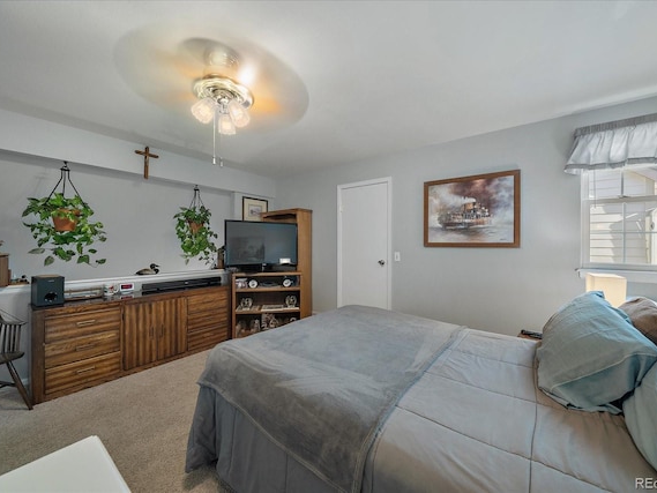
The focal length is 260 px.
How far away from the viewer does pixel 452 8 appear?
3.94 feet

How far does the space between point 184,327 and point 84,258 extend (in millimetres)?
1115

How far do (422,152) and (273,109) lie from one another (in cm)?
171

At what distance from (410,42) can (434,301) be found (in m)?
2.36

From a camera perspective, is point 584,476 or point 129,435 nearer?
point 584,476

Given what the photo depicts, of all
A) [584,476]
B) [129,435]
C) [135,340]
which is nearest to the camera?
[584,476]

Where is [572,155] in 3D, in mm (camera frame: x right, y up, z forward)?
(1985, 740, 2029)

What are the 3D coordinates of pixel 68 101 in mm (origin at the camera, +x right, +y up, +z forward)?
(-1959, 1107, 2104)

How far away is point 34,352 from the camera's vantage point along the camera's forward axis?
216 cm

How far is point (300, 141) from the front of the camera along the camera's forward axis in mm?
2813

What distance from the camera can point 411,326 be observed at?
1.84m

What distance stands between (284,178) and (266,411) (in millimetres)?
3670

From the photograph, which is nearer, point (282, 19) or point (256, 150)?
point (282, 19)

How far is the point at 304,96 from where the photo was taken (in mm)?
1944

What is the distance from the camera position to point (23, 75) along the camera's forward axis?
181 cm

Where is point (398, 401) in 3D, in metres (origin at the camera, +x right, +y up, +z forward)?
(0.28, -0.59, 0.99)

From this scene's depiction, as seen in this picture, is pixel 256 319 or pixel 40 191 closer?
pixel 40 191

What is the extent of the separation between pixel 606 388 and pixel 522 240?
174 cm

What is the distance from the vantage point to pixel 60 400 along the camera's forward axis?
2.20 meters

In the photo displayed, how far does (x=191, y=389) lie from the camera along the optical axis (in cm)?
231

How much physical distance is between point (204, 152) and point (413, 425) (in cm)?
341

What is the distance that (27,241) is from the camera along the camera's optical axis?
260 cm

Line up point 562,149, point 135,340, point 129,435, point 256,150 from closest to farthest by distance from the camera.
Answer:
1. point 129,435
2. point 562,149
3. point 135,340
4. point 256,150
